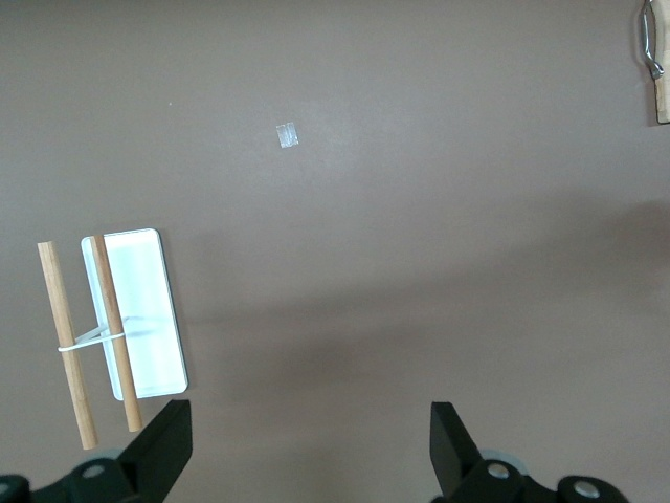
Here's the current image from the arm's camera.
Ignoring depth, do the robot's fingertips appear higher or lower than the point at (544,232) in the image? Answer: In the image, the robot's fingertips appear lower than the point at (544,232).
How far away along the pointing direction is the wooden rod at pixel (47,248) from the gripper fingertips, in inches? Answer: 10.7 inches.
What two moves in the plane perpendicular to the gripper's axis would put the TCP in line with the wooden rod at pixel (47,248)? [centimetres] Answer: Shift 30.3 centimetres left and 4.6 centimetres up.
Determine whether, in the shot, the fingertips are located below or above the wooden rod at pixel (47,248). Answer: In the shot, the fingertips are below the wooden rod at pixel (47,248).
